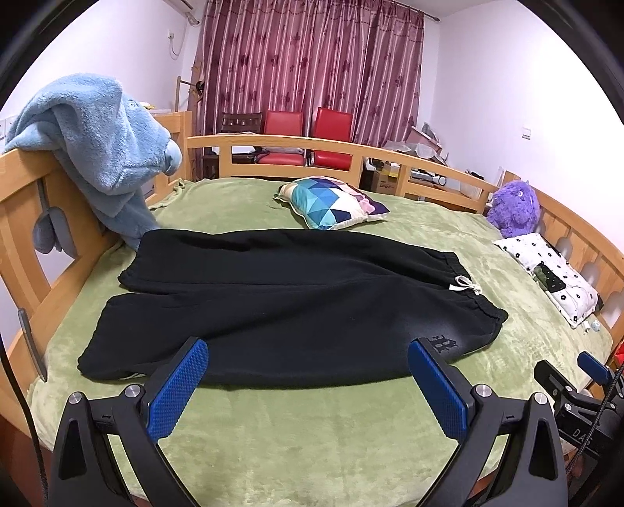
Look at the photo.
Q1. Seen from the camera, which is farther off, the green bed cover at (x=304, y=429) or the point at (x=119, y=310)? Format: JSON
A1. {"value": "point at (x=119, y=310)"}

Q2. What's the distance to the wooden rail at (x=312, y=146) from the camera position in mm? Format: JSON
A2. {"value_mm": 1052}

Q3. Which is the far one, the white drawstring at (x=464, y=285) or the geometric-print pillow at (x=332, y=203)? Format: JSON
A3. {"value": "geometric-print pillow"}

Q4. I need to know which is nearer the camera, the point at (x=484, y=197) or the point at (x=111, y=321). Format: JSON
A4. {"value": "point at (x=111, y=321)"}

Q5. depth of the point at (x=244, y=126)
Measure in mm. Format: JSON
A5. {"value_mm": 2003}

